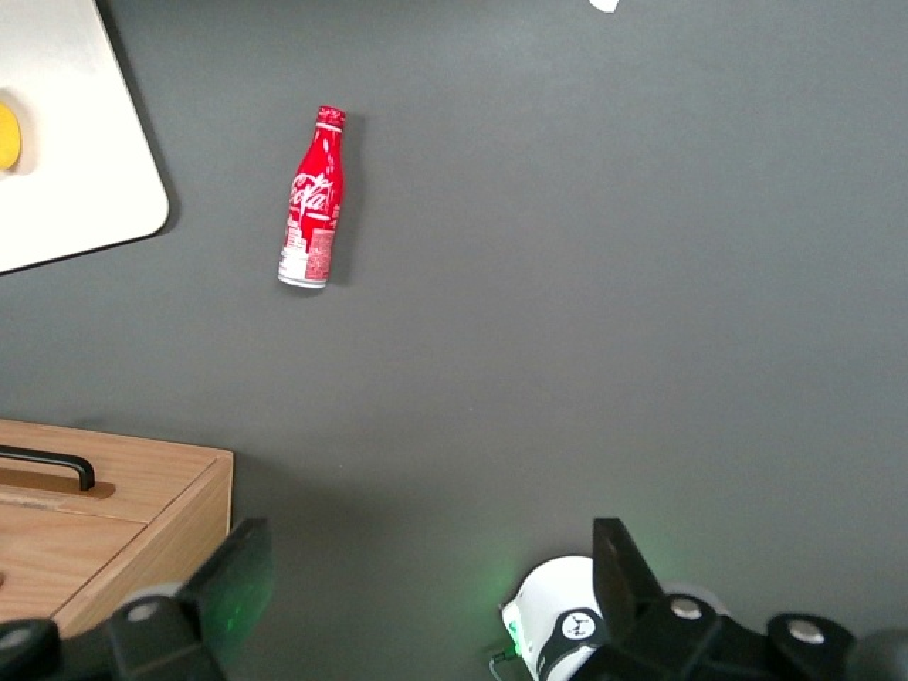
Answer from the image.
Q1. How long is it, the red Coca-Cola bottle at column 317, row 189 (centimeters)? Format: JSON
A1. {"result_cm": 18.4}

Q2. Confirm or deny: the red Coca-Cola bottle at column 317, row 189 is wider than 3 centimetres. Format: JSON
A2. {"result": true}

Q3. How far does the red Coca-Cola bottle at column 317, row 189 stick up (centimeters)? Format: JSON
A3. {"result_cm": 4.5}

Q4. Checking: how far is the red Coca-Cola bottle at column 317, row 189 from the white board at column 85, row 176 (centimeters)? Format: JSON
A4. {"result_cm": 26.0}

